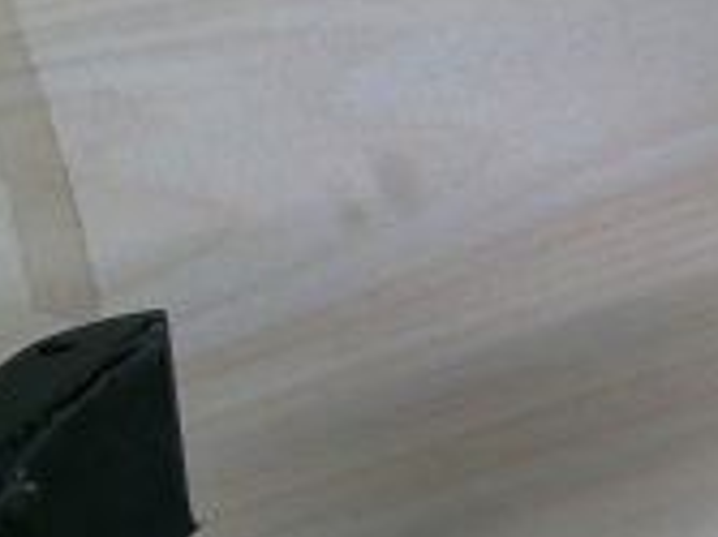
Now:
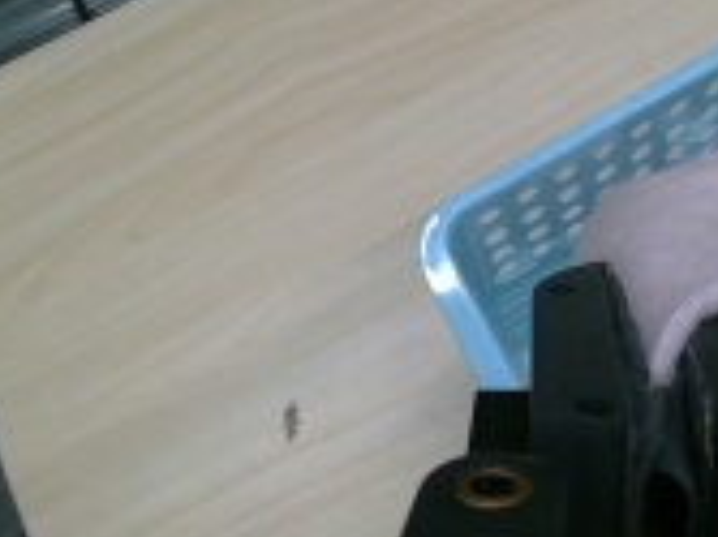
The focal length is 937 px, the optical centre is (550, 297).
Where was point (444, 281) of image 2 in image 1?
out of view
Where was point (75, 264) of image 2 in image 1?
out of view
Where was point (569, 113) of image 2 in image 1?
out of view
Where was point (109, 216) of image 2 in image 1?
out of view
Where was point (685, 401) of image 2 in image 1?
on the gripper
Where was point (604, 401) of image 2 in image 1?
on the gripper
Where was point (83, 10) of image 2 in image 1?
out of view
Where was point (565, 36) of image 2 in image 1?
out of view
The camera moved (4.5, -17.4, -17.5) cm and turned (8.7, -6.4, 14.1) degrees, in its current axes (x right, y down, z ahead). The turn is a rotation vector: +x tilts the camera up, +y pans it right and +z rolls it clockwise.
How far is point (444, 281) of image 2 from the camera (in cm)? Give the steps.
Match in image 1: out of view, so can't triangulate
Estimated depth ≈ 29.2 cm
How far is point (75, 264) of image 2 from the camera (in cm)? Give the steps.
Match in image 1: out of view, so can't triangulate
Estimated depth ≈ 39.6 cm
